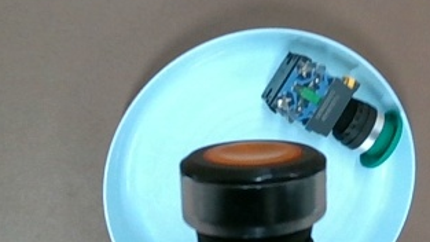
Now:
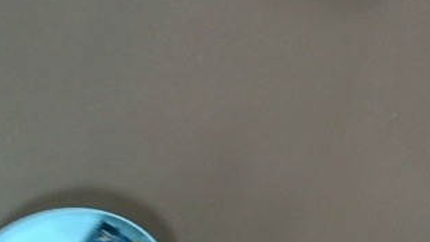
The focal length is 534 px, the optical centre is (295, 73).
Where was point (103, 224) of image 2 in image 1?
[294, 56]
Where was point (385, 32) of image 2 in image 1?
out of view
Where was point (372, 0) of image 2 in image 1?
out of view
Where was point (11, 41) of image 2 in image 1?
out of view
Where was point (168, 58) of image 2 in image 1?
out of view
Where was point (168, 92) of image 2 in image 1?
out of view
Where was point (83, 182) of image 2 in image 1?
out of view
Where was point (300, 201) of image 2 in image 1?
out of view
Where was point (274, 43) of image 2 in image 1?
out of view
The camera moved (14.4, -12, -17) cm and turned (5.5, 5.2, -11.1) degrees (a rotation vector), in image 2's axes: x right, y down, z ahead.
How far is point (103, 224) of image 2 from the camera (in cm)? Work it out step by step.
Match in image 1: (294, 56)
Lens distortion: small
With the camera's turn undone = (294, 56) rotated by (-5.5, -5.2, 11.1) degrees = (244, 102)
Shift in x = 244 - 103 = 141 px
Pixels from centre = 244 - 295 = -51 px
Depth = (focal length · move right - pixels from centre · move ahead) / shift = (534 · 14.4 - (-51) · (-17)) / 141 = (7689.6 - 867) / 141 = 6822.6 / 141 = 48.4 cm
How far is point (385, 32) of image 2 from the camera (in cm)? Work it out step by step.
Match in image 1: out of view, so can't triangulate
Depth ≈ 55.0 cm
